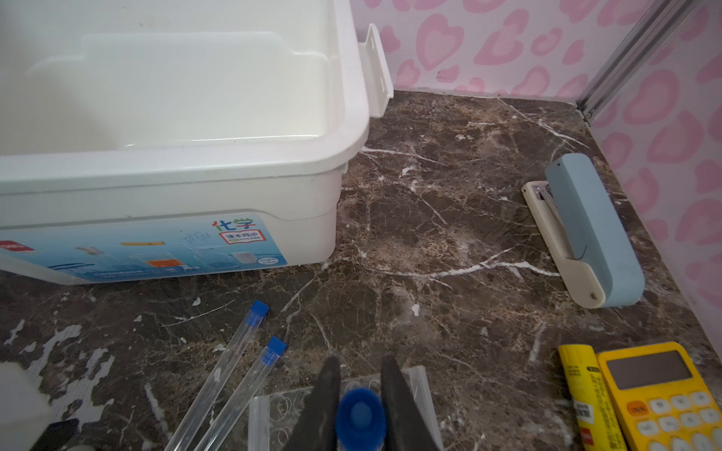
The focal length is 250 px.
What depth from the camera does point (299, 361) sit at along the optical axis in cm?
22.8

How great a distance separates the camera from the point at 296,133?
1.148ft

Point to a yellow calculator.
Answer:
(664,393)

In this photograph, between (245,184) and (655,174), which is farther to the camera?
(655,174)

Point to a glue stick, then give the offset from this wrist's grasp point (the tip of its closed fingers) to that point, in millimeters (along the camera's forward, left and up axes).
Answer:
(585,399), offset (111, -186, -81)

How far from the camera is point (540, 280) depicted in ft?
0.90

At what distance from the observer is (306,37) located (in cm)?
26.7

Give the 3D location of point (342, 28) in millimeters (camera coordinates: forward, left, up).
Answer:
(168, 11, 123)

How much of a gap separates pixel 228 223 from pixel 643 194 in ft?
1.86

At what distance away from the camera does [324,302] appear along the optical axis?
254 mm

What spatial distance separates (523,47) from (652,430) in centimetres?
46.7

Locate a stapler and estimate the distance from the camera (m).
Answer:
[593, 233], 0.242 m

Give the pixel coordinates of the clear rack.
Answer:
(281, 408)

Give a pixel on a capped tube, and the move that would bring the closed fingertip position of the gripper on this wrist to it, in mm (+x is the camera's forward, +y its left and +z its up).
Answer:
(360, 419), offset (-19, -1, -4)

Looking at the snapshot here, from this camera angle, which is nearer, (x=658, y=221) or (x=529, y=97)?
(x=658, y=221)

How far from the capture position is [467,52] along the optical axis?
1.356ft

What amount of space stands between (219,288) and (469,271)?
26.3 cm

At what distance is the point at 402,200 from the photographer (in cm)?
31.8

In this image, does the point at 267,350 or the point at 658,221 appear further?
the point at 658,221

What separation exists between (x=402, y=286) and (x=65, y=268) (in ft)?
0.95

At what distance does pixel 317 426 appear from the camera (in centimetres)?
6.2

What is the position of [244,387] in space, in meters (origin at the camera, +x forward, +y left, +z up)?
(0.217, 0.098, -0.129)
